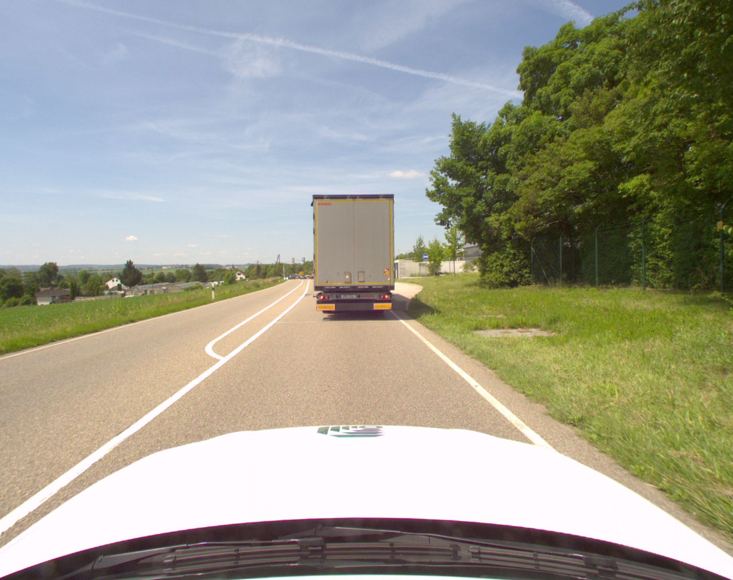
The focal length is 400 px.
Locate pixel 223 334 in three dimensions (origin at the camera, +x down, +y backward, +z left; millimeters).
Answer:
(1114, -10113, 3662)

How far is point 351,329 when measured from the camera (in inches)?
425

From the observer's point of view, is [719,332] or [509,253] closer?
[719,332]

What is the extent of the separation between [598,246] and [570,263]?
4464mm

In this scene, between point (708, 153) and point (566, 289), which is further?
point (566, 289)

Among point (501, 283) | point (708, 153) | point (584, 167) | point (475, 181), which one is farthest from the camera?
point (475, 181)

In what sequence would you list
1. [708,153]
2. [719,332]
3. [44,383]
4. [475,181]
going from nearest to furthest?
[44,383] → [719,332] → [708,153] → [475,181]

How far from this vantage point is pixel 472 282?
2856 cm

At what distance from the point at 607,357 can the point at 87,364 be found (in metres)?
8.60

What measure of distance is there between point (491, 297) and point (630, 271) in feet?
17.1

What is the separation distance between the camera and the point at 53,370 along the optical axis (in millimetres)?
6575

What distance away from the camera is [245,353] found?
7.62 metres

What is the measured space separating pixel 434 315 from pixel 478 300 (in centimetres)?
504

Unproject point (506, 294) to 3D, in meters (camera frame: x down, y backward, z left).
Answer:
(0.17, -18.71, -6.27)

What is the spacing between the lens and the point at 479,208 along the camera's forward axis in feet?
71.1

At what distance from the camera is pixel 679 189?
12231 mm

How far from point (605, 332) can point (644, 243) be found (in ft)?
29.8

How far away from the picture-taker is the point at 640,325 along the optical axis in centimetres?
876

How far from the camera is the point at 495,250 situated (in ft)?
73.7

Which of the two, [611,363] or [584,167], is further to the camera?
[584,167]

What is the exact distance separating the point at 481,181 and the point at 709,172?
498 inches

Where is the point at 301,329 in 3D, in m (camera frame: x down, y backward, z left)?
(1.03, -10.72, 1.77)

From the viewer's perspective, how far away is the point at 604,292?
15316 mm
